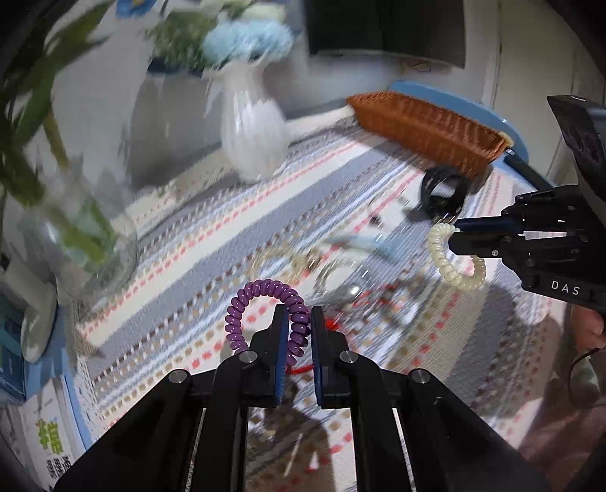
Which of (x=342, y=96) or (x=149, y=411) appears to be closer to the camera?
(x=149, y=411)

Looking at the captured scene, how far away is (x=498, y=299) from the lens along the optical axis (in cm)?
16.3

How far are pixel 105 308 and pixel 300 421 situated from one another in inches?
9.96

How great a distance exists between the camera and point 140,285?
21.9 cm

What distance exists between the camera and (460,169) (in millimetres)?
270

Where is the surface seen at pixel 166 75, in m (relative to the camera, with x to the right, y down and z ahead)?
(-0.215, -0.280, 0.240)

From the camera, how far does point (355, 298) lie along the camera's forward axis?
189 mm

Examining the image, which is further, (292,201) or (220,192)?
(220,192)

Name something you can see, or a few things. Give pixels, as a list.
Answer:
- purple coil hair tie [248, 298]

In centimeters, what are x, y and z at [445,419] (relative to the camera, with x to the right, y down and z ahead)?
(4.4, 5.1, 4.6)

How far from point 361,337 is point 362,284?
0.157 ft

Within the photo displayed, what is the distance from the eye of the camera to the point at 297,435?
0.406 ft

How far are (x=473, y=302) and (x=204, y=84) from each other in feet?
1.576

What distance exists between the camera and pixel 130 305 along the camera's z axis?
20.3cm

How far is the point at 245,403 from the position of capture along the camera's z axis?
0.205 ft

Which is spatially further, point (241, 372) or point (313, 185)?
point (313, 185)

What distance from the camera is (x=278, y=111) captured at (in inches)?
10.24

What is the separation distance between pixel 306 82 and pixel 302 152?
0.216 metres
